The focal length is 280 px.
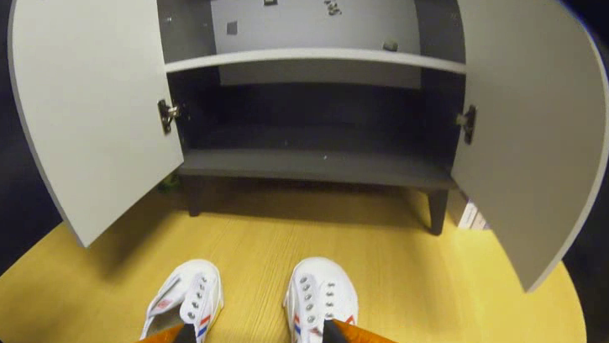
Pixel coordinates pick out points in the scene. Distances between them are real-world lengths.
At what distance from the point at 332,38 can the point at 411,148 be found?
33.9cm

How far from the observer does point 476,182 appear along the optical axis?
31.1 centimetres

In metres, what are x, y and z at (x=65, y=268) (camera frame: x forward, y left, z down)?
(0.320, 0.441, 0.194)

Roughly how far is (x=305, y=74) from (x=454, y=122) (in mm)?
366

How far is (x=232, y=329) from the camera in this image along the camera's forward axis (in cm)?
27.4

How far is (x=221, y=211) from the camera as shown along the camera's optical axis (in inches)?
20.32

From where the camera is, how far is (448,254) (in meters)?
0.409

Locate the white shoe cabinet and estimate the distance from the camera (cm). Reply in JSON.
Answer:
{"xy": [314, 166], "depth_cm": 41.8}

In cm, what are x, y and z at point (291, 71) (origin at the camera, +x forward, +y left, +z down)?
(61.5, 2.2, -27.6)

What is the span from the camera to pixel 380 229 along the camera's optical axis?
1.550ft

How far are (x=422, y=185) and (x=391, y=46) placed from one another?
0.400 metres

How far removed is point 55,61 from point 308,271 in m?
0.402

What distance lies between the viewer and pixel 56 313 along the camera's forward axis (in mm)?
224

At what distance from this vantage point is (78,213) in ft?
0.689

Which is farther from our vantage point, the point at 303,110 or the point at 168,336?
the point at 303,110

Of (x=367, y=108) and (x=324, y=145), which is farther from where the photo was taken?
(x=367, y=108)

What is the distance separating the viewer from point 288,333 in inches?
10.85

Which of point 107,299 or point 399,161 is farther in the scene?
point 399,161
